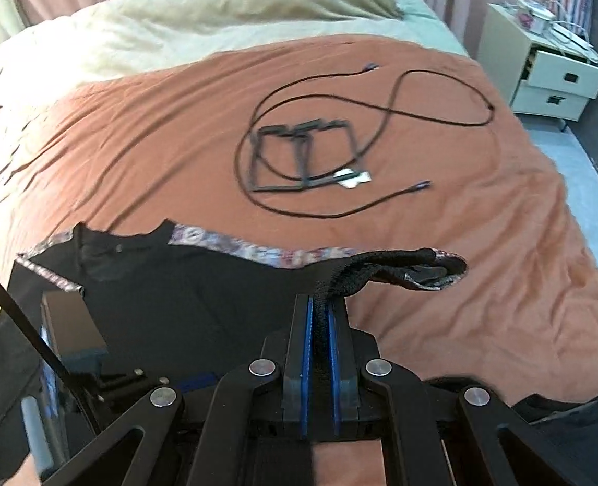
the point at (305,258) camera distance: 38.2 centimetres
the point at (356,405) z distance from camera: 7.6 centimetres
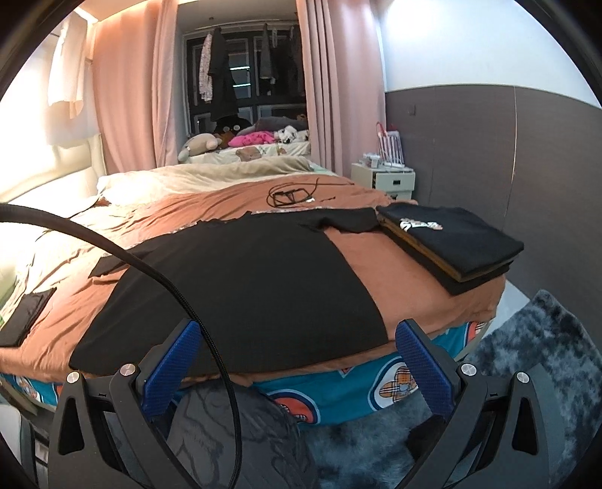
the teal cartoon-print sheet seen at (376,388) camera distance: 39.4 centimetres
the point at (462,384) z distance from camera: 6.0 centimetres
